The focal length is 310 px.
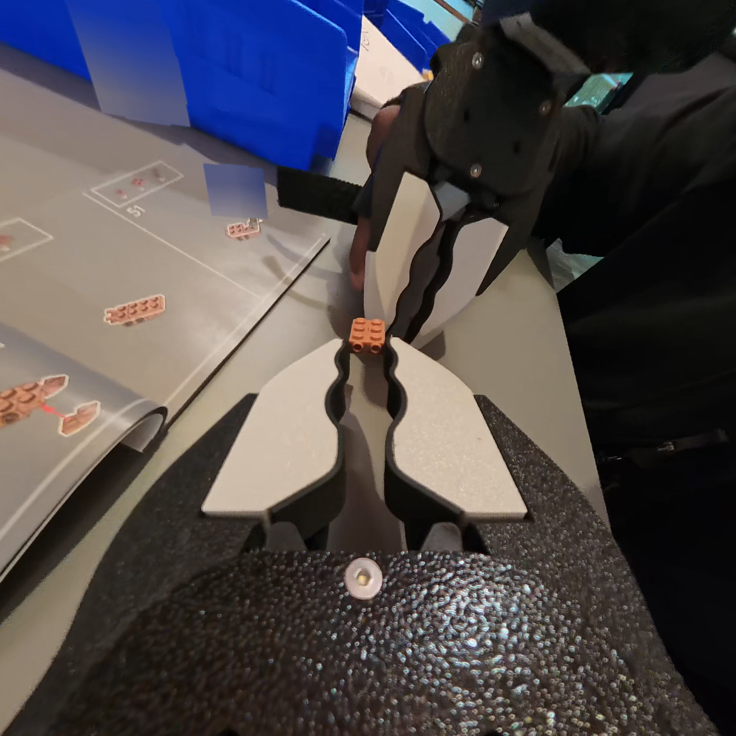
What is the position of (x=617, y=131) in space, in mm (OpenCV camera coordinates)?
(263, -249, 326)

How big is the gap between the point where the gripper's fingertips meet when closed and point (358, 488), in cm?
7.6

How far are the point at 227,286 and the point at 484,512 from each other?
0.183m

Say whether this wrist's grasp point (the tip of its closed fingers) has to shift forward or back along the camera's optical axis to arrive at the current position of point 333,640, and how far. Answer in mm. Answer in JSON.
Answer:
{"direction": "back", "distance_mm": 100}

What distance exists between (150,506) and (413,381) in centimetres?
7.3

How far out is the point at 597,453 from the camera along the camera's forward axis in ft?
0.837

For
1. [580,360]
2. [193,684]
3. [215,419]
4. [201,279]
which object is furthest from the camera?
[580,360]

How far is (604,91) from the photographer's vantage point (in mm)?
2788

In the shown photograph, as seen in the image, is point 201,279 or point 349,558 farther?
point 201,279

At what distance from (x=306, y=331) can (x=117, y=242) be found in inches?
4.44

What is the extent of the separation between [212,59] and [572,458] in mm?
385

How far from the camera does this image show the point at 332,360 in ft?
0.360

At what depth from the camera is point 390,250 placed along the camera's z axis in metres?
0.164

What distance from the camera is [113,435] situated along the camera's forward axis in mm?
103

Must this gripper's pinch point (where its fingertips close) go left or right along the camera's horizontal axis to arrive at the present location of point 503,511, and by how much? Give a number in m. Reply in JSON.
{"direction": "right", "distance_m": 0.028}

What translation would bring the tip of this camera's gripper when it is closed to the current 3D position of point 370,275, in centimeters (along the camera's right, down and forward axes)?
(0.2, -4.0, 2.7)

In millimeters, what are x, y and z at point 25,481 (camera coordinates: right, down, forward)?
(-99, 33, 90)

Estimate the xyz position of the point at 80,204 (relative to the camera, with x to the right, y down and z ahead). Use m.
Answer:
(-0.162, -0.092, 0.174)

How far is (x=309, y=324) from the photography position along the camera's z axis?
0.659ft

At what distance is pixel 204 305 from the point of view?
174 millimetres

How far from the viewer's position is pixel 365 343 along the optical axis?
5.41 inches

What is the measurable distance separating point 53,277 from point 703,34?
25.1cm

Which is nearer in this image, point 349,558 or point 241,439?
point 349,558

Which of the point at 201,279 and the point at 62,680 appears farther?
the point at 201,279

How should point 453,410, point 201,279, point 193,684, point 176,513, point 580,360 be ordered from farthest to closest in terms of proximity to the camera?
point 580,360, point 201,279, point 453,410, point 176,513, point 193,684

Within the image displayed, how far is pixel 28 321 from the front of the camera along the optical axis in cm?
13.5

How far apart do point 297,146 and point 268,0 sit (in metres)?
0.079
